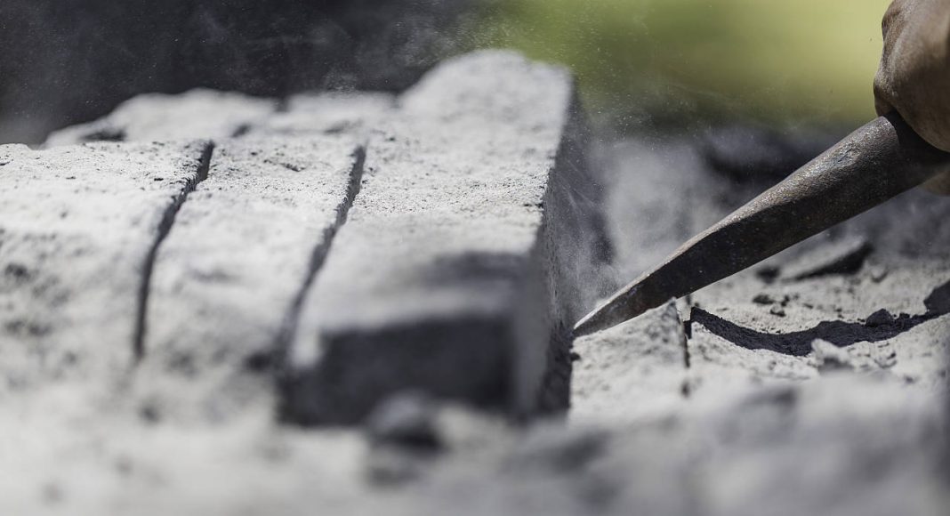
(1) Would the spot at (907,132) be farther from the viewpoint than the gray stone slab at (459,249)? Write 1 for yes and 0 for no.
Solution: 1
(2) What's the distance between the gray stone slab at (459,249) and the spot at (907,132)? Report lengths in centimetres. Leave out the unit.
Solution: 30.1
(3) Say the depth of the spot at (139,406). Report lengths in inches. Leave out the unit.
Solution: 23.1
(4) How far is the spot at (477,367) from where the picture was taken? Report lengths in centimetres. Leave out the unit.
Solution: 56.6
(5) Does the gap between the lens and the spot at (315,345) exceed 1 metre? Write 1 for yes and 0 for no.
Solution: 0
